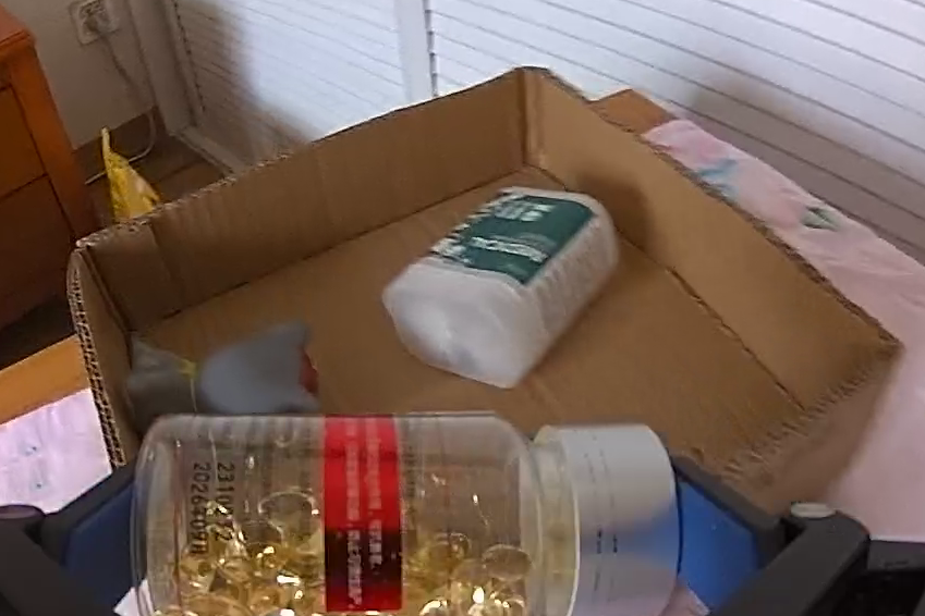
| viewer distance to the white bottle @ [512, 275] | 12.2 in |
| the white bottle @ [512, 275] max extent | 3.9 in |
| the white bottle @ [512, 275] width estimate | 2.5 in |
